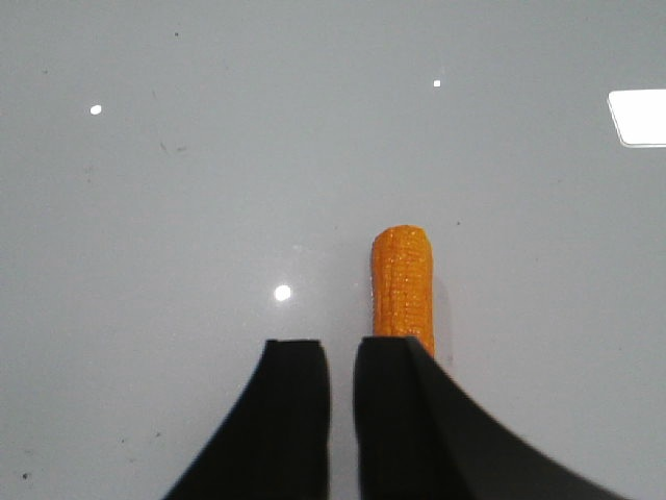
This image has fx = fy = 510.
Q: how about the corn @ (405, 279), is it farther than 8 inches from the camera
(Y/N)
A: Y.
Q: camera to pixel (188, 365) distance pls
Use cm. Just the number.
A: 36.6
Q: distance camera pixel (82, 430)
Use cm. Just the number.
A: 34.5
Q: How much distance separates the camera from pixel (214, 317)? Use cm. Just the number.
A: 38.7
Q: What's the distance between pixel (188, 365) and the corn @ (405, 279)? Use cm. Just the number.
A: 16.5
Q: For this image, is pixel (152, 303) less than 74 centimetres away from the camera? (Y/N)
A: Y.
